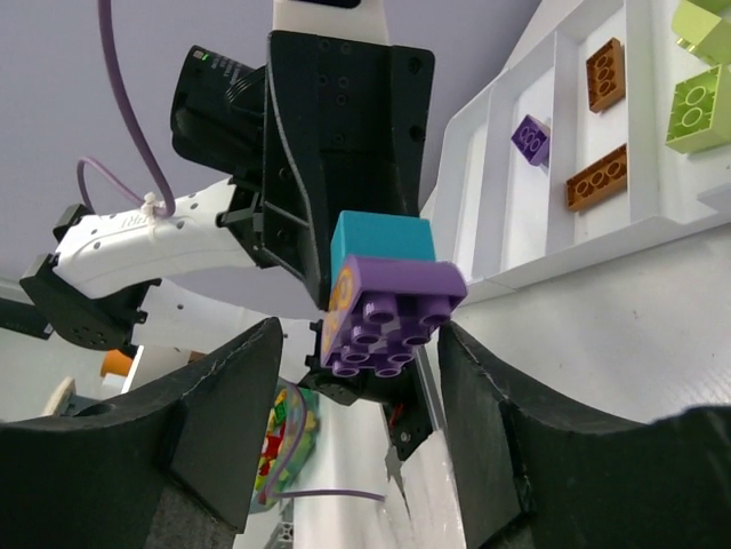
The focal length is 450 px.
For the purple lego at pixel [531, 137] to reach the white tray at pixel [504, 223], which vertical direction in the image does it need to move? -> down
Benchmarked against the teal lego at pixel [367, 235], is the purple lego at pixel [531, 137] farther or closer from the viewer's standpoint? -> farther
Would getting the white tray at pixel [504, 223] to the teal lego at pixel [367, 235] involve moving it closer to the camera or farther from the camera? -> closer
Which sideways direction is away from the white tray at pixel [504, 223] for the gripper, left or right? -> left
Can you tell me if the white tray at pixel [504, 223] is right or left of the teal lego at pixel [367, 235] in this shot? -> right
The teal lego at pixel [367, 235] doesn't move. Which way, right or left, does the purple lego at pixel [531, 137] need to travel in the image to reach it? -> left
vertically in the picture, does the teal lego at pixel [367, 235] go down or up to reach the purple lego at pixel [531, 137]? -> up
